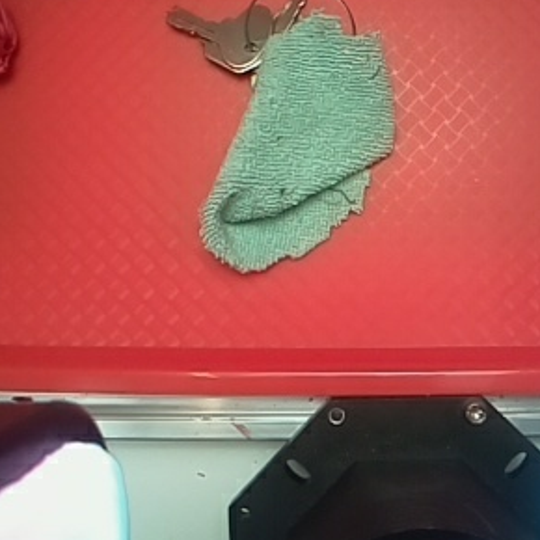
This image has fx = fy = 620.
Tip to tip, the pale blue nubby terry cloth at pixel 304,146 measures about 122 millimeters.
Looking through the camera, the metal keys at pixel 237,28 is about 304 millimeters away.
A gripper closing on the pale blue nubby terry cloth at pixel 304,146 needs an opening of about 66 millimeters.
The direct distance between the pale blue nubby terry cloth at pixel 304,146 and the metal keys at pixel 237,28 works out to 69 millimeters.
